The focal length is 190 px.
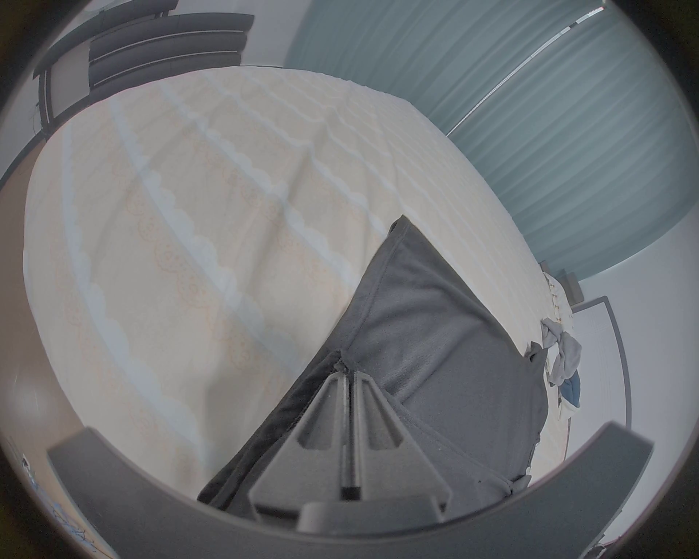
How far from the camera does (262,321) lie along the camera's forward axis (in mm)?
109

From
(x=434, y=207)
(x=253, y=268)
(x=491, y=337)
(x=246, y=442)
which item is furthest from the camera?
(x=434, y=207)

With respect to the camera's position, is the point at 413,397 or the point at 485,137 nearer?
the point at 413,397

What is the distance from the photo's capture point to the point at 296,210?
151mm

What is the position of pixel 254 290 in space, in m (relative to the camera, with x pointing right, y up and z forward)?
(-0.060, -0.007, 0.113)

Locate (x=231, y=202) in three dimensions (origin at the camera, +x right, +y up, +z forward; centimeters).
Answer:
(-8.9, 5.9, 12.5)

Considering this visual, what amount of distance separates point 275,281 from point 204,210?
7.6 centimetres

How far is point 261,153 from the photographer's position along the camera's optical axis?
157 mm

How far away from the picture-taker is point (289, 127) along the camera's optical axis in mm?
195

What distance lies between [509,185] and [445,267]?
142.6 centimetres

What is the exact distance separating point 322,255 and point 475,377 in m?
0.22

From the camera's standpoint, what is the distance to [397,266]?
176 mm

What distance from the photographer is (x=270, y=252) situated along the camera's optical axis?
0.417 feet

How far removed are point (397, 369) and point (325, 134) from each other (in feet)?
0.96

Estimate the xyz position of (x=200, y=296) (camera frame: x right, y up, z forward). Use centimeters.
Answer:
(-8.8, -1.0, 9.5)

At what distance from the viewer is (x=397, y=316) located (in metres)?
0.16

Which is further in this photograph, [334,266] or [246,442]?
[334,266]

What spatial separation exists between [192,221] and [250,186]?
2.21 inches

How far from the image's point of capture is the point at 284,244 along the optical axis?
0.14 m

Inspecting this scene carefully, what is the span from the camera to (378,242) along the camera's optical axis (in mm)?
187

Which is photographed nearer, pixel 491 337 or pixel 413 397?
pixel 413 397

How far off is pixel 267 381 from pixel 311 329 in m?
0.04

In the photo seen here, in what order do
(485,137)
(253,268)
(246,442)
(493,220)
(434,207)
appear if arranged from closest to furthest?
(246,442) → (253,268) → (434,207) → (493,220) → (485,137)
